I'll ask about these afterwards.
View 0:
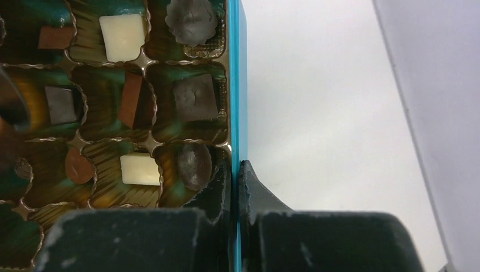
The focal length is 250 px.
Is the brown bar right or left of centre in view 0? Left
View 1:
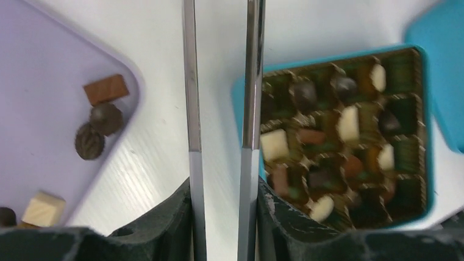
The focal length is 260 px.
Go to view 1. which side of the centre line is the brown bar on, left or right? Left
